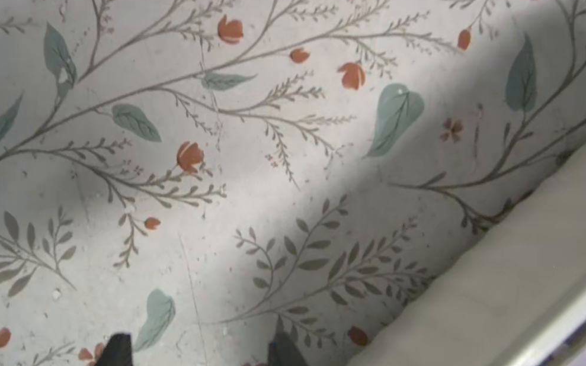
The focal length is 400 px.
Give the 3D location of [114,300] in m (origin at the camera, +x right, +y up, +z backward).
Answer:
(-0.074, -0.046, -0.159)

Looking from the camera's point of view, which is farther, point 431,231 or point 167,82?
point 431,231

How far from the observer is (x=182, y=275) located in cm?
16.6

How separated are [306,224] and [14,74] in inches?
5.29

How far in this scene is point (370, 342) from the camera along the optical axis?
189mm

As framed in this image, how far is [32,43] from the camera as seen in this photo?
138 mm

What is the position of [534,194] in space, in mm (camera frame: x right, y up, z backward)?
(96, -2, -197)

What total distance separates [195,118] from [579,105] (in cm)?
16.8

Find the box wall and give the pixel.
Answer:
(521,288)

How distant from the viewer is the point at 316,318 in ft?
0.602

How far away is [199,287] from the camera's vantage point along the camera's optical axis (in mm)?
168

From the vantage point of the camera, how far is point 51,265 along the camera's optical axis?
0.150m

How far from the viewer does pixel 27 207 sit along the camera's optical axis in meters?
0.145

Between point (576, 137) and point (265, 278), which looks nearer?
point (265, 278)

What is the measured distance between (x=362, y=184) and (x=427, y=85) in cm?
4.9

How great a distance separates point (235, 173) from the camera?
167mm

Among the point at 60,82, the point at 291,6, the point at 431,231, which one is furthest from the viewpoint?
the point at 431,231

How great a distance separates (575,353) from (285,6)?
147 millimetres
